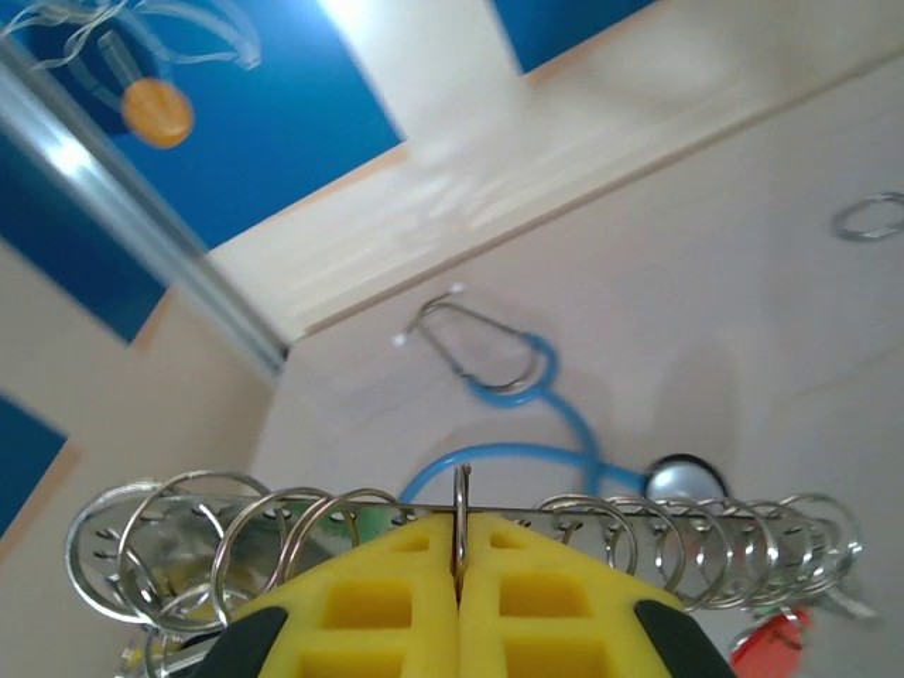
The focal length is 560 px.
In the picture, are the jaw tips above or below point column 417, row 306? below
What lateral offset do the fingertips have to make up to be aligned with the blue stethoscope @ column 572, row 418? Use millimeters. right 73 millimeters
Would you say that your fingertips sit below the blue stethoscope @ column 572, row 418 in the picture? yes
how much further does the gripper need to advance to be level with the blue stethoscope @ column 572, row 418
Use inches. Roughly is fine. 9 inches
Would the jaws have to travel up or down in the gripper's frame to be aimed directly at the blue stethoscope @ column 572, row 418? down
